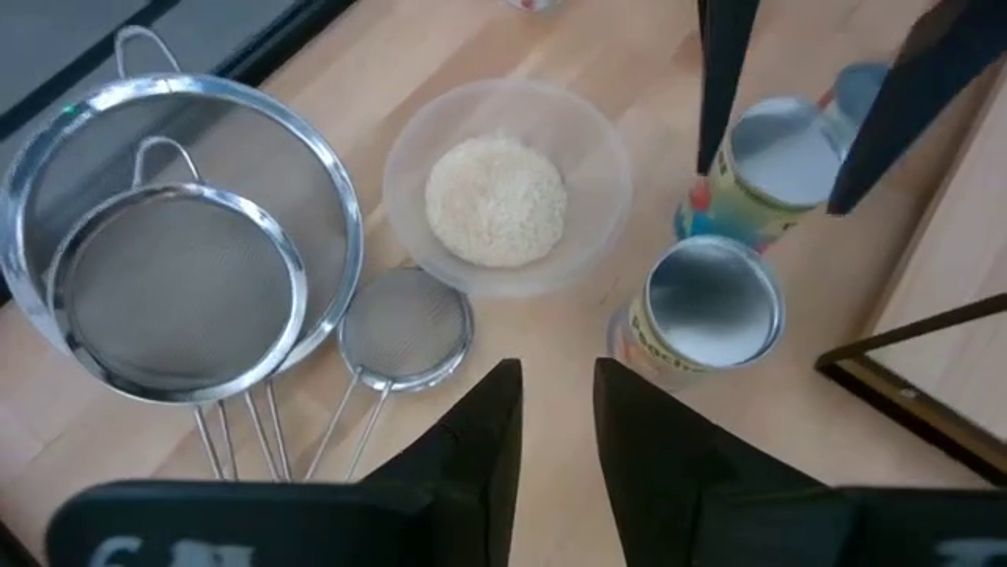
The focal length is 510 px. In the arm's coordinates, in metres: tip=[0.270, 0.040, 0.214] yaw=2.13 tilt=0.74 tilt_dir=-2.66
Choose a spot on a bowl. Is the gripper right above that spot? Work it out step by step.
Bowl: at (529, 111)
Where the gripper would land: (499, 455)
Offset right in the picture ≈ 0.017 m
Offset up in the picture ≈ 0.229 m
Picture right, in the arm's axes = (cos(yaw), sin(yaw)) = (cos(2.13), sin(2.13)) = (-0.531, 0.848)
Picture up, in the arm's axes = (-sin(yaw), cos(yaw)) = (-0.848, -0.531)
Move = offset right × picture right + offset up × picture up = 0.017 × (-0.531, 0.848) + 0.229 × (-0.848, -0.531) = (-0.203, -0.107) m
Goal = tip + move = (0.270, 0.040) + (-0.203, -0.107) = (0.067, -0.067) m
Distance to move = √((-0.203)² + (-0.107)²) = 0.229 m
Lined up (within 0.02 m)? 0.229 ≥ 0.02, so no
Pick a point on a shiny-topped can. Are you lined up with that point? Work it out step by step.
Shiny-topped can: at (697, 325)
Where the gripper would land: (499, 455)
Offset right in the picture ≈ 0.086 m
Offset up in the picture ≈ 0.050 m
Picture right, in the arm's axes = (cos(yaw), sin(yaw)) = (cos(2.13), sin(2.13)) = (-0.531, 0.848)
Picture up, in the arm's axes = (-sin(yaw), cos(yaw)) = (-0.848, -0.531)
Move = offset right × picture right + offset up × picture up = 0.086 × (-0.531, 0.848) + 0.050 × (-0.848, -0.531) = (-0.088, 0.046) m
Goal = tip + move = (0.270, 0.040) + (-0.088, 0.046) = (0.182, 0.086) m
Distance to move = √((-0.088)² + 0.046²) = 0.099 m
Lined up (within 0.02 m)? 0.099 ≥ 0.02, so no
